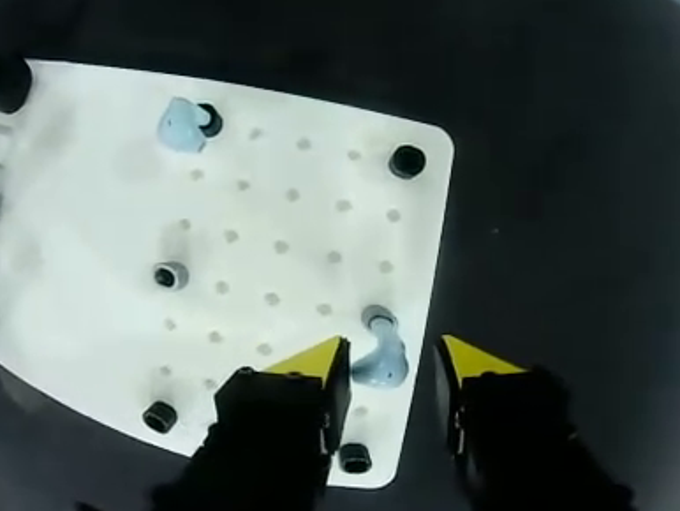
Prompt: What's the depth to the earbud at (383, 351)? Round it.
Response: I'd estimate 11 cm.

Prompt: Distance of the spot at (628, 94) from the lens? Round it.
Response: The spot at (628, 94) sits about 15 cm away.

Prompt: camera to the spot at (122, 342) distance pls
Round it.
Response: It's about 13 cm away.

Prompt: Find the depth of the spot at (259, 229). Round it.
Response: Maybe 14 cm.

